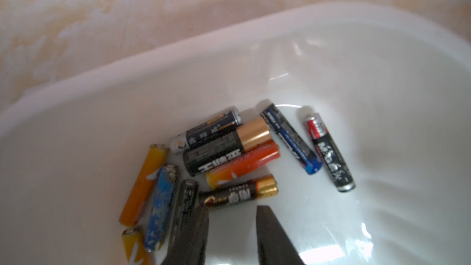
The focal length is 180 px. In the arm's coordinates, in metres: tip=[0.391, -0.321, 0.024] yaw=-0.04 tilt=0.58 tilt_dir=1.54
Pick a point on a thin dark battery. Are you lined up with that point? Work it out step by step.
Thin dark battery: at (261, 187)
Spot straight below the gripper: (230, 209)
Gap right in the picture ≈ 0.017 m
Gap up in the picture ≈ 0.014 m
Picture right, in the arm's axes = (cos(yaw), sin(yaw)) = (cos(-0.04), sin(-0.04)) = (0.999, -0.040)
Picture up, in the arm's axes = (-sin(yaw), cos(yaw)) = (0.040, 0.999)
Move = gap right × picture right + gap up × picture up = 0.017 × (0.999, -0.040) + 0.014 × (0.040, 0.999) = (0.018, 0.013) m
New position = tip + move = (0.391, -0.321) + (0.018, 0.013) = (0.409, -0.308) m
Length of the move = √(0.018² + 0.013²) = 0.022 m
Lined up (within 0.02 m)? 0.022 ≥ 0.02, so no
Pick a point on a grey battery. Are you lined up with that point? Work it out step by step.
Grey battery: at (225, 122)
Spot straight below the gripper: (230, 209)
Gap right in the picture ≈ -0.002 m
Gap up in the picture ≈ 0.047 m
Picture right, in the arm's axes = (cos(yaw), sin(yaw)) = (cos(-0.04), sin(-0.04)) = (0.999, -0.040)
Picture up, in the arm's axes = (-sin(yaw), cos(yaw)) = (0.040, 0.999)
Move = gap right × picture right + gap up × picture up = -0.002 × (0.999, -0.040) + 0.047 × (0.040, 0.999) = (0.000, 0.047) m
New position = tip + move = (0.391, -0.321) + (0.000, 0.047) = (0.391, -0.274) m
Length of the move = √(0.000² + 0.047²) = 0.047 m
Lined up (within 0.02 m)? 0.047 ≥ 0.02, so no
